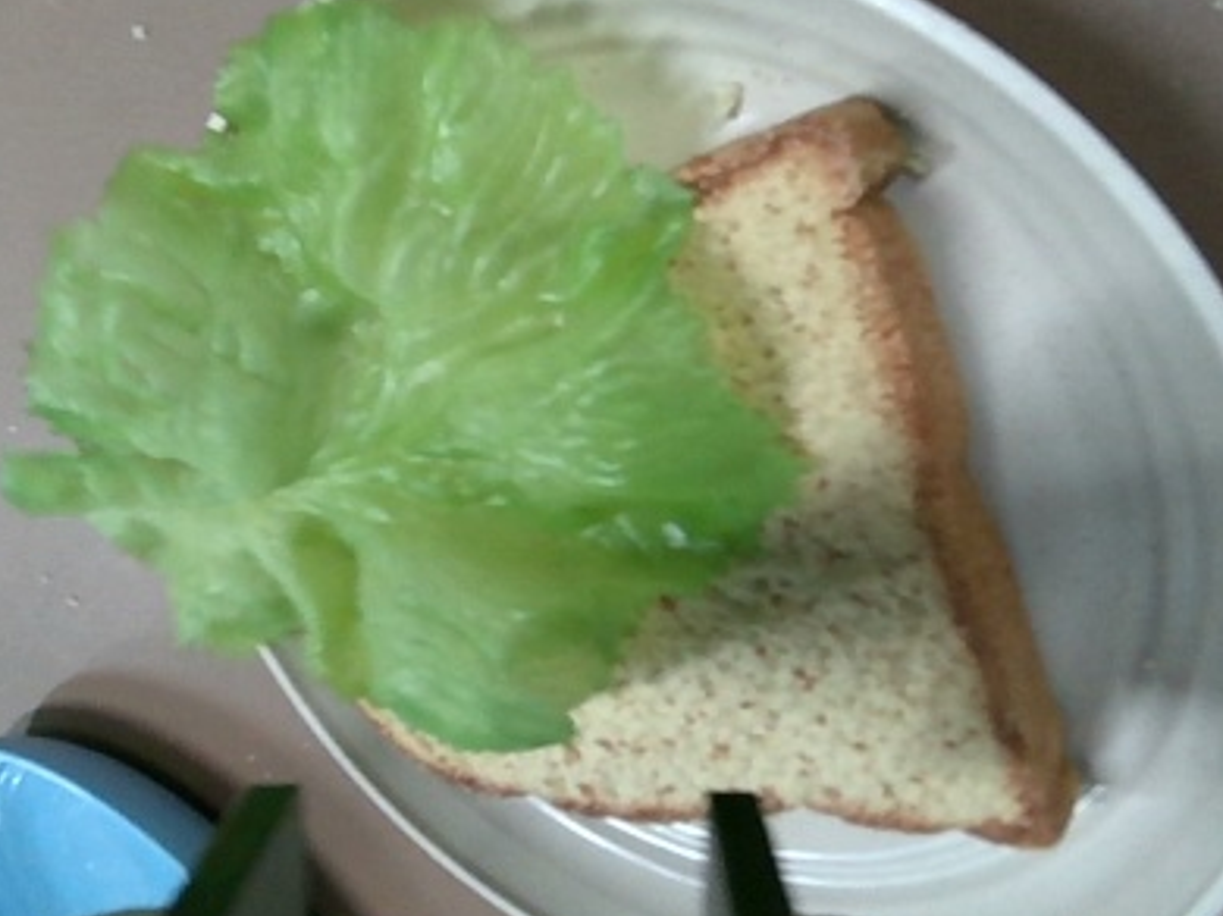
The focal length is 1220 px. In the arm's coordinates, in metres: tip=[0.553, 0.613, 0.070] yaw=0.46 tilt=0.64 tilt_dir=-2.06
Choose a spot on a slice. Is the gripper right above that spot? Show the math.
Slice: pixel (854, 676)
Spot straight below the gripper: (681, 648)
Error right in the image ≈ 0.029 m
Error up in the image ≈ 0.006 m (as if seen from straight overhead; perspective puts the point's pixel below the landing spot)
Image right, in the arm's axes = (cos(yaw), sin(yaw)) = (cos(0.46), sin(0.46)) = (0.896, 0.444)
Image up, in the arm's axes = (-sin(yaw), cos(yaw)) = (-0.444, 0.896)
Move = error right × image right + error up × image up = 0.029 × (0.896, 0.444) + 0.006 × (-0.444, 0.896) = (0.023, 0.018) m
Target = tip + move = (0.553, 0.613) + (0.023, 0.018) = (0.576, 0.631) m
Length of the move = √(0.023² + 0.018²) = 0.029 m
Lined up (within 0.02 m)? 0.029 ≥ 0.02, so no
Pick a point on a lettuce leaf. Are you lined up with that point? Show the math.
Lettuce leaf: pixel (374, 374)
Spot straight below the gripper: (681, 648)
Error right in the image ≈ -0.036 m
Error up in the image ≈ 0.054 m
Image right, in the arm's axes = (cos(yaw), sin(yaw)) = (cos(0.46), sin(0.46)) = (0.896, 0.444)
Image up, in the arm's axes = (-sin(yaw), cos(yaw)) = (-0.444, 0.896)
Move = error right × image right + error up × image up = -0.036 × (0.896, 0.444) + 0.054 × (-0.444, 0.896) = (-0.056, 0.032) m
Target = tip + move = (0.553, 0.613) + (-0.056, 0.032) = (0.497, 0.645) m
Length of the move = √((-0.056)² + 0.032²) = 0.064 m
Lined up (within 0.02 m)? 0.064 ≥ 0.02, so no
